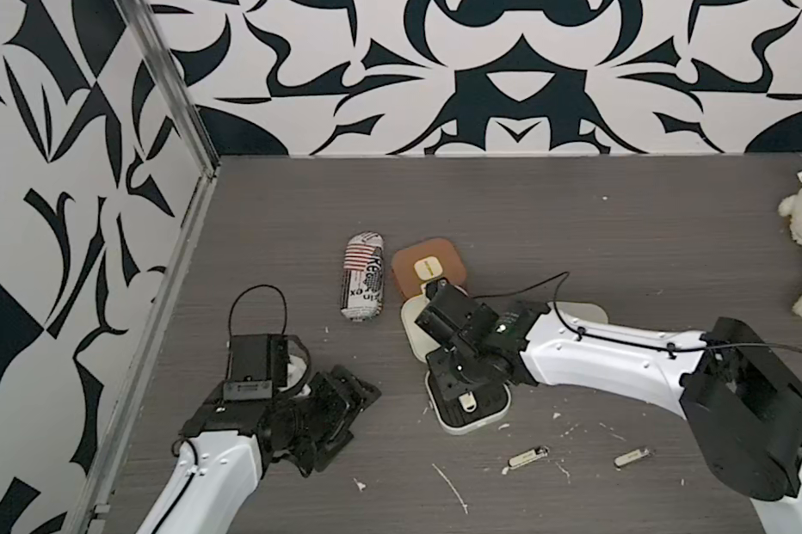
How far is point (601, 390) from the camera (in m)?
0.619
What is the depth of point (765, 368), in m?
0.539
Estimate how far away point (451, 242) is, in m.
1.079
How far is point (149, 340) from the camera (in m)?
1.047
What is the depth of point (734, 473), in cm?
53.2
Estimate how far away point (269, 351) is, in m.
0.706
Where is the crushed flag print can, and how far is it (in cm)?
(364, 267), 103.0 cm
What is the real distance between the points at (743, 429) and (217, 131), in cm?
106.9
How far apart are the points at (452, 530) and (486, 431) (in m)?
0.135
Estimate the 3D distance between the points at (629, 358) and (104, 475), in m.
0.778
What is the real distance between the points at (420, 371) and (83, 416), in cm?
47.2
